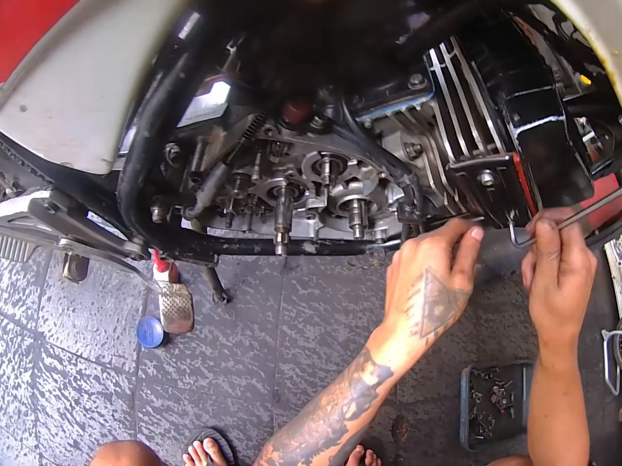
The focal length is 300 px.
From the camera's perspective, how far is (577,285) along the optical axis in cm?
15.6

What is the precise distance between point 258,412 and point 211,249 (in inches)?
15.60

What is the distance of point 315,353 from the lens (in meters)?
0.620

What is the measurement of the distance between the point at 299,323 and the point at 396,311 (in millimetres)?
438

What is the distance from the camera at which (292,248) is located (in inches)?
14.78

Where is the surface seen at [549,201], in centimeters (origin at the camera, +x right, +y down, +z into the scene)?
(20.2, -3.0, 19.4)

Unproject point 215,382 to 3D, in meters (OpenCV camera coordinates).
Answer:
(-0.213, 0.297, 0.535)

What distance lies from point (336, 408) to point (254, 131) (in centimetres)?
22.9

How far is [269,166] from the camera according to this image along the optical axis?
0.266m

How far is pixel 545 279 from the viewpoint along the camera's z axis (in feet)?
0.585

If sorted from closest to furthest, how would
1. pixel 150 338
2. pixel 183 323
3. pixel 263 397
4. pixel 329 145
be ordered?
pixel 329 145, pixel 183 323, pixel 150 338, pixel 263 397

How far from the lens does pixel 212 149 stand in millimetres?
233

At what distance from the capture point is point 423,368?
67.0 centimetres

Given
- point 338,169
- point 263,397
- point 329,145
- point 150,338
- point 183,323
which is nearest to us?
point 329,145

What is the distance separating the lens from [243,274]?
64.5cm

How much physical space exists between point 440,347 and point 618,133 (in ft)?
2.252

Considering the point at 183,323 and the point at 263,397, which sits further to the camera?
the point at 263,397

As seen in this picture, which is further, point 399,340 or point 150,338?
point 150,338

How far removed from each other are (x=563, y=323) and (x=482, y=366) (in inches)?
27.72

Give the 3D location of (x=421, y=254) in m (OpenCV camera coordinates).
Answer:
(0.089, 0.017, 0.228)

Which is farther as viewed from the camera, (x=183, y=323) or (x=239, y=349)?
(x=239, y=349)

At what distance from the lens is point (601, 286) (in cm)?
119.5

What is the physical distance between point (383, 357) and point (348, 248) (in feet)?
0.614
